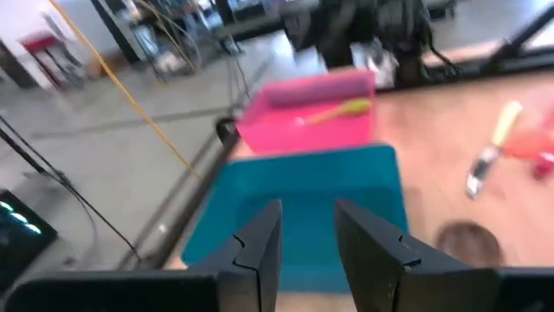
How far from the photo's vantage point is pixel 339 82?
611mm

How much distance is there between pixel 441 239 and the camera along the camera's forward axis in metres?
0.308

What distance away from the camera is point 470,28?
9.235 ft

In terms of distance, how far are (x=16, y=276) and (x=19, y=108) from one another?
5.060 m

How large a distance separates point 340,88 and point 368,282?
582 millimetres

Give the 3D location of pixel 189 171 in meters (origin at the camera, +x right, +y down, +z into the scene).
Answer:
(-0.730, 0.099, 2.271)

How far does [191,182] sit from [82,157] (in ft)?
6.233

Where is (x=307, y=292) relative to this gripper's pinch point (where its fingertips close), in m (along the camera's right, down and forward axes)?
(0.023, 0.134, 0.210)

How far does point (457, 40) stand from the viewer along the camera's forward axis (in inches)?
105.81

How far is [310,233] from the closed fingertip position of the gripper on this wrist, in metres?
0.287

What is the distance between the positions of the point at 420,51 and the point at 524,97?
196mm

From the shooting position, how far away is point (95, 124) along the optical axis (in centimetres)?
398.5

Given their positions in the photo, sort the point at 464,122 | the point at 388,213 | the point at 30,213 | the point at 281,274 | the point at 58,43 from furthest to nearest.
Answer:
the point at 58,43 > the point at 30,213 > the point at 464,122 > the point at 388,213 > the point at 281,274

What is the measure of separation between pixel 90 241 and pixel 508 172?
2322mm

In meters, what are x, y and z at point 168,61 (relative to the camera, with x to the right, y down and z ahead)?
(-1.904, -1.679, 4.789)

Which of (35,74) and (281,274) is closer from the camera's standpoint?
(281,274)

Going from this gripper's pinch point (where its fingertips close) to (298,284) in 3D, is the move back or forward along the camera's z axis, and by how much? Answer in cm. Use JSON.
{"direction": "forward", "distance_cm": 19.7}

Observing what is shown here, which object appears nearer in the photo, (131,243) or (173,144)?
(131,243)

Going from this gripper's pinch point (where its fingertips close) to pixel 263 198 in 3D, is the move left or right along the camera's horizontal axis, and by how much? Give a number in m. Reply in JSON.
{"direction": "left", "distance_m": 0.036}

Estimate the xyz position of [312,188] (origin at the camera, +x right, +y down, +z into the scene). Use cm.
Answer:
(5.2, 4.7, 44.9)

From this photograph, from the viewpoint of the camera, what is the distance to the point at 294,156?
1.391 ft

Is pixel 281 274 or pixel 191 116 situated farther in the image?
pixel 191 116

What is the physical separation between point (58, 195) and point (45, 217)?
0.297 metres

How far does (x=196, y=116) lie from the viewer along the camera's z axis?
10.305 feet

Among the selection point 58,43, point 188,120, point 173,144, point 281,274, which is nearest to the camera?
point 281,274

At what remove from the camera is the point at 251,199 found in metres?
0.469

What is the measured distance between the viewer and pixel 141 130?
10.811 feet
